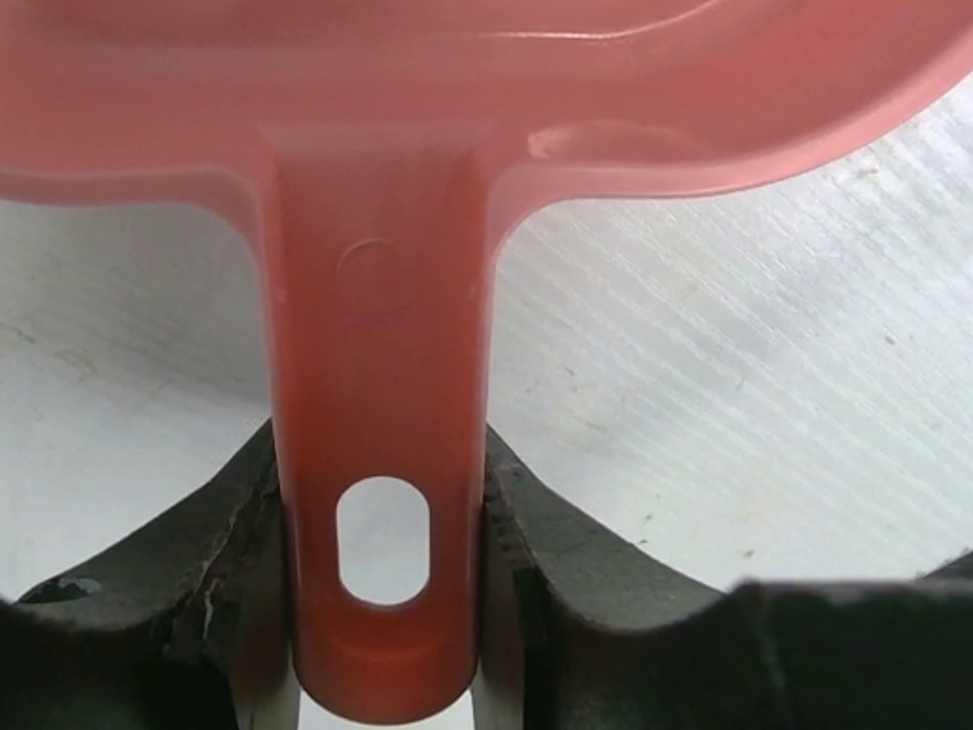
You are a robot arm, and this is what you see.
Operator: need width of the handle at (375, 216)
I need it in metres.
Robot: 0.026
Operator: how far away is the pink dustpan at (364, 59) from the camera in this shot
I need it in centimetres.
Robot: 11.0
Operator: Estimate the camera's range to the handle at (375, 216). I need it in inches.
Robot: 3.6
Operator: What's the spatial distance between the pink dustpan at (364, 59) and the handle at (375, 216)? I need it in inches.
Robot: 1.2
